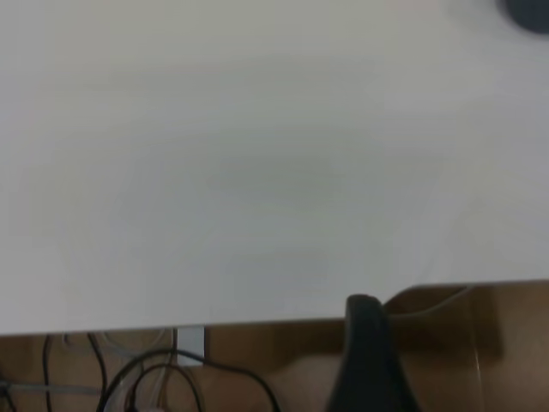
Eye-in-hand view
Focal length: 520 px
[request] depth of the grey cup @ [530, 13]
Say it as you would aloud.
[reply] fifty centimetres
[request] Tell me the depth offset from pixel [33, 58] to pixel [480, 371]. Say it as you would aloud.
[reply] sixty-seven centimetres
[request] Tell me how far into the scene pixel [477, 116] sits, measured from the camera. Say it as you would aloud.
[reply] forty-nine centimetres
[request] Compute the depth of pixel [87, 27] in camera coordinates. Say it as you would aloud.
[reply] fifty-three centimetres
